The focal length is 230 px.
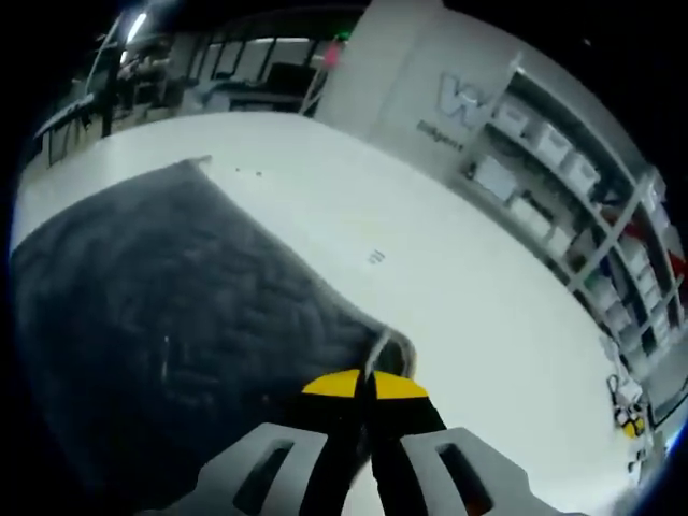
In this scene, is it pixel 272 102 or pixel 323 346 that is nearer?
pixel 323 346

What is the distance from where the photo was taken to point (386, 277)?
228 millimetres

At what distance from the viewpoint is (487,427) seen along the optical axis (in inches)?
5.38

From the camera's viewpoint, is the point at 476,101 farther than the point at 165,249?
Yes

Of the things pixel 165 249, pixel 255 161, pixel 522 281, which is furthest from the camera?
pixel 522 281

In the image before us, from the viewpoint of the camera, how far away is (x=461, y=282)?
11.14 inches

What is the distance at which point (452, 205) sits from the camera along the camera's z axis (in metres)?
0.55

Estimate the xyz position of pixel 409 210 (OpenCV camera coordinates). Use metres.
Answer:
(0.092, -0.105, 0.387)

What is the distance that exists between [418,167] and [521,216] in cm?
119.6

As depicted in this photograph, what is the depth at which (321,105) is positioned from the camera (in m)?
2.30

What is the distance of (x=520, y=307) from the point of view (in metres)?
0.31

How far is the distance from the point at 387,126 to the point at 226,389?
2643 mm

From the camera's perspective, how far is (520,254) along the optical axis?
54.7cm

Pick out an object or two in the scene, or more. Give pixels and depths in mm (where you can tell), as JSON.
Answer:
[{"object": "table", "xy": [430, 269], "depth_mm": 273}, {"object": "towel", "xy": [152, 323]}]

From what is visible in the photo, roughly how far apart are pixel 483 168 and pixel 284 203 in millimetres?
2024

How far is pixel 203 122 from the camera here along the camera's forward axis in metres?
0.42

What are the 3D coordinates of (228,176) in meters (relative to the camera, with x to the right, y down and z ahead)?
(-0.177, -0.128, 0.259)

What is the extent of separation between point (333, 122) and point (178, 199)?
9.180 feet
